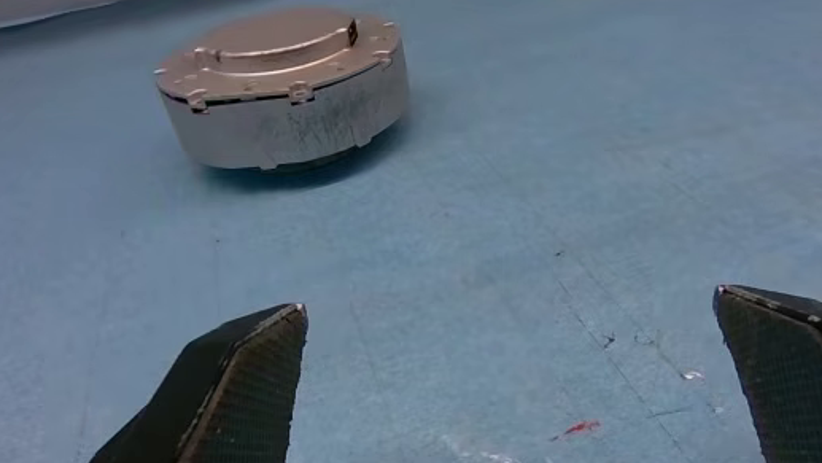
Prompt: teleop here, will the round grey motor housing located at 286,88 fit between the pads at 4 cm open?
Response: no

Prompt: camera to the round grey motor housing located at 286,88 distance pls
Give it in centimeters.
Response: 21.0 cm

